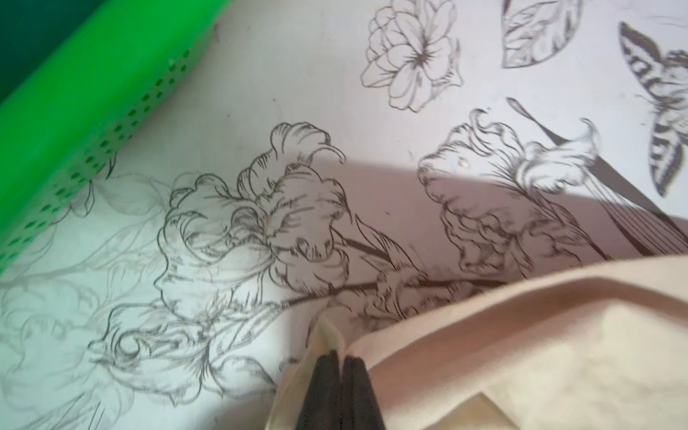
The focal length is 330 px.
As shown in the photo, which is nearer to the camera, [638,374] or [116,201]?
[116,201]

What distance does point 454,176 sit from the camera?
0.575 ft

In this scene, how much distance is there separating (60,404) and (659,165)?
1.096 feet

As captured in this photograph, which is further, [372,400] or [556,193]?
[556,193]

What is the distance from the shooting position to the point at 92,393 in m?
0.15

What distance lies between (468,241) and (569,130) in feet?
0.28

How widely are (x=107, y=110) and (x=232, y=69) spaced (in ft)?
0.34

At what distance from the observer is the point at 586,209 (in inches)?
7.36

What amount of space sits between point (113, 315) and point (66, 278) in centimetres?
2.6

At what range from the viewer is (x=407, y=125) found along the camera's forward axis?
0.559ft

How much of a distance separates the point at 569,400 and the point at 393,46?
19.9 cm

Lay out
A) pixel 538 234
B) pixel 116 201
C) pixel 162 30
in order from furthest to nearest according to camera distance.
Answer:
pixel 538 234
pixel 116 201
pixel 162 30

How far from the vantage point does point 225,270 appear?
160 millimetres

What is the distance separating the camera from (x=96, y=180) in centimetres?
15.0

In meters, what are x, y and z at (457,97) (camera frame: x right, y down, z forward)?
(0.061, -0.060, 0.174)

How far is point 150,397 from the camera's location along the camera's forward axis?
15.7cm

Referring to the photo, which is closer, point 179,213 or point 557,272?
point 179,213

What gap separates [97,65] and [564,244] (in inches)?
8.49

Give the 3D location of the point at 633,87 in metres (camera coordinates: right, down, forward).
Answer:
(0.171, -0.071, 0.190)

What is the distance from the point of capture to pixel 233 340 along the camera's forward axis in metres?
0.16

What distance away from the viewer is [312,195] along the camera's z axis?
164 millimetres

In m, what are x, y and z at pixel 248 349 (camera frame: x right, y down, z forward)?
(-0.046, 0.060, 0.163)

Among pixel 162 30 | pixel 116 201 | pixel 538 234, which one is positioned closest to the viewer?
pixel 162 30
